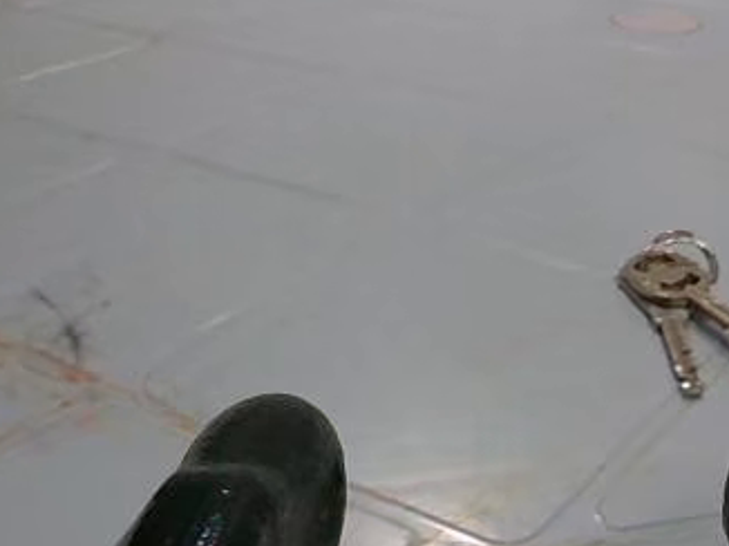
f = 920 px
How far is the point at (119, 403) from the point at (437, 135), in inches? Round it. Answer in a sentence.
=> The point at (119, 403) and the point at (437, 135) are 7 in apart.
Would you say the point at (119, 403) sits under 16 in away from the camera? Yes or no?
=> yes
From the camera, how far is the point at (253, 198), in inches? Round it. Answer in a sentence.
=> Looking through the camera, the point at (253, 198) is about 13 in away.
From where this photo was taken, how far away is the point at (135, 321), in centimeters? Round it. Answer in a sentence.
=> The z-distance from the camera to the point at (135, 321) is 26 cm.
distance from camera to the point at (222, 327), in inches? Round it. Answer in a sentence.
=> The point at (222, 327) sits 10 in from the camera.
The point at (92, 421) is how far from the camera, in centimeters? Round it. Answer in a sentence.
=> In camera coordinates, the point at (92, 421) has a depth of 22 cm.
